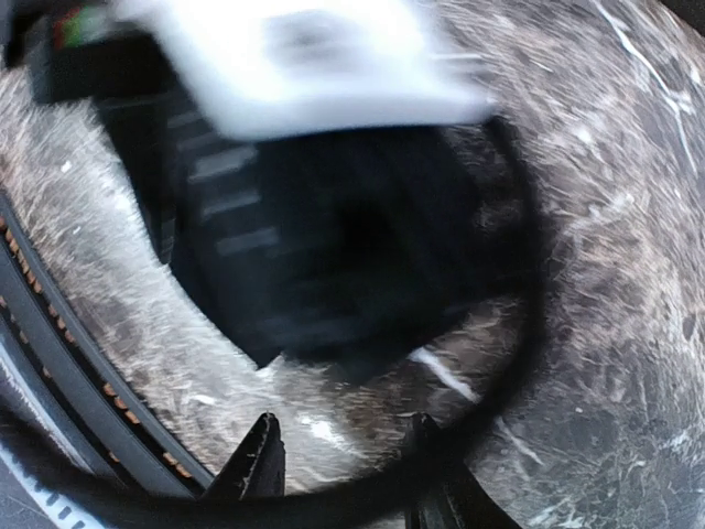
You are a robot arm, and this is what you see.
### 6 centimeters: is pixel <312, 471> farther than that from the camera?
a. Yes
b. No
a

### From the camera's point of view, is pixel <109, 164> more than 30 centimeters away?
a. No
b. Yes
a

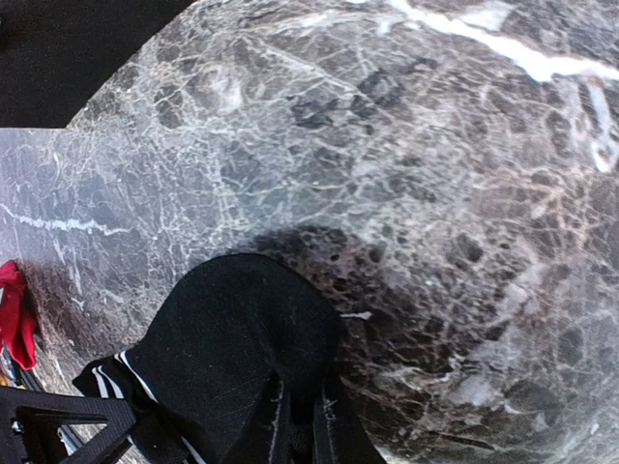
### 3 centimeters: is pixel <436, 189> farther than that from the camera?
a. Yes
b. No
a

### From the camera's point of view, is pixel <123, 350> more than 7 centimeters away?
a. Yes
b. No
a

